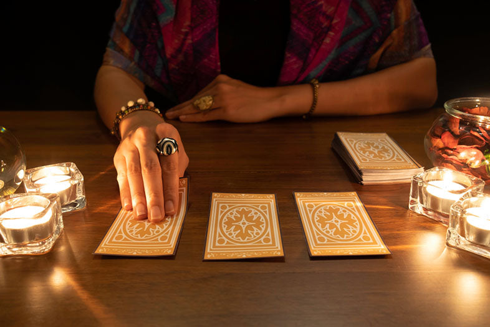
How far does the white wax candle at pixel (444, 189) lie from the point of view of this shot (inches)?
20.2
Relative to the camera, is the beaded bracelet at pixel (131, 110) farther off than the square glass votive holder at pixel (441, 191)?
yes
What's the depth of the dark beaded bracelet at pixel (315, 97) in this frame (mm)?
785
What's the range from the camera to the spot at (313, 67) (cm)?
87.1
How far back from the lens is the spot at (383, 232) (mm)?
498
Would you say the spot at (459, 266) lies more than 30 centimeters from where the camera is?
yes
